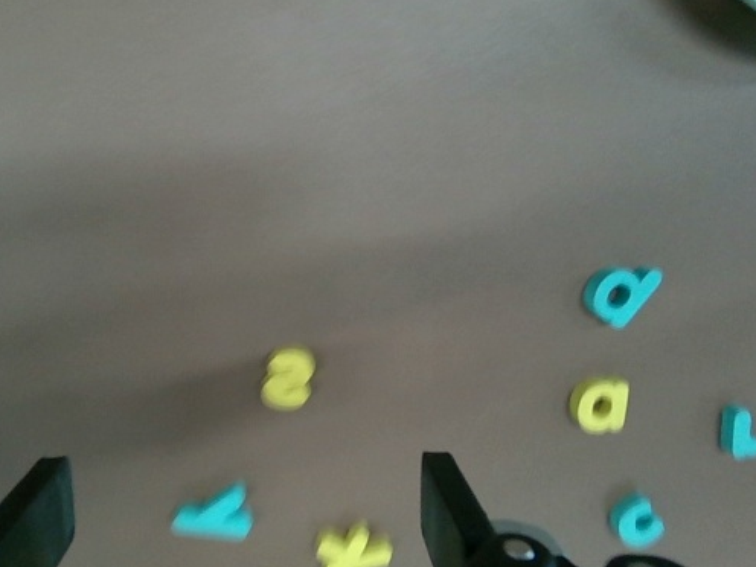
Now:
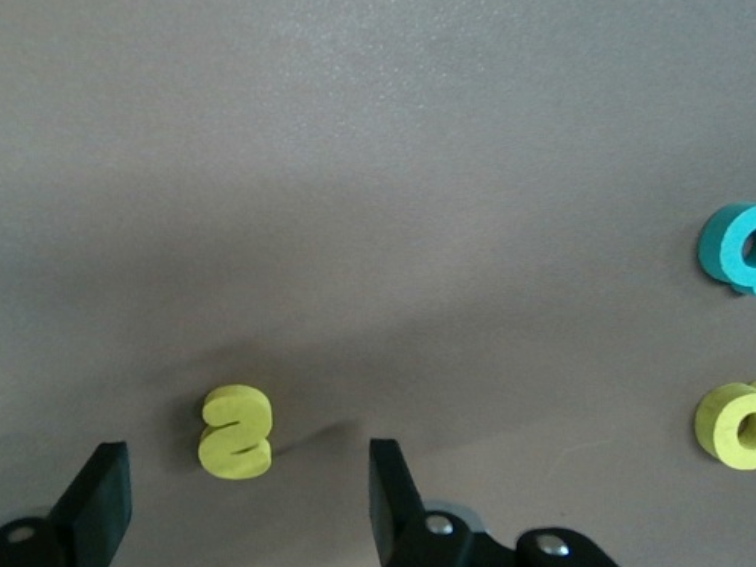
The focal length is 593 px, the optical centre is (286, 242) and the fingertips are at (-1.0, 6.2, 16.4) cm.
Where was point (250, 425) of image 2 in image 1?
[299, 370]
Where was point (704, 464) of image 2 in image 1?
[569, 427]
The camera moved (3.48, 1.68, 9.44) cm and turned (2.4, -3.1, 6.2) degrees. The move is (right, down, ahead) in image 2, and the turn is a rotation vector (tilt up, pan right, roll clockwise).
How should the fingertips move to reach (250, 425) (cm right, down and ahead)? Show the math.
Match in image 1: (299, 370)
Lens distortion: small
Without the rotation = (299, 370) rotated by (-2.4, 3.1, -6.2) degrees = (347, 393)
Disparity in x = 347 − 250 = 97 px
Pixels from centre = 347 − 286 = 61 px
Depth = (focal length × move right − pixels from centre × move ahead) ÷ disparity = (593 × 3.48 − 61 × 9.44) ÷ 97 = (2063.64 − 575.84) ÷ 97 = 1487.8 ÷ 97 = 15.3 cm
Right of the camera = (x − centre x) × depth ÷ focal length = (250 − 286) × 15.3 ÷ 593 = -0.9 cm
Down from the camera = (y − centre y) × depth ÷ focal length = (425 − 242) × 15.3 ÷ 593 = 4.7 cm
Offset = (right, down, depth) − fingertips = (-0.9, 4.7, 15.3) − (-1.0, 6.2, 16.4) = (0.1, -1.5, -1.1) cm
Between the fingers? maybe
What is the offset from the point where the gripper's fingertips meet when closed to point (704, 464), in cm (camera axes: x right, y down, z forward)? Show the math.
Match in image 1: (569, 427)
Lens distortion: small
Without the rotation = (569, 427) rotated by (-2.4, 3.1, -6.2) degrees = (634, 425)
Disparity in x = 634 − 704 = -70 px
Pixels from centre = 634 − 286 = 348 px
Depth = (focal length × move right − pixels from centre × move ahead) ÷ disparity = (593 × 3.48 − 348 × 9.44) ÷ (-70) = (2063.64 − 3285.12) ÷ (-70) = -1221.48 ÷ (-70) = 17.4 cm
Right of the camera ≈ 12.5 cm
Down from the camera ≈ 6.6 cm
Offset = (right, down, depth) − fingertips = (12.5, 6.6, 17.4) − (-1.0, 6.2, 16.4) = (13.5, 0.4, 1.0) cm
Between the fingers? no
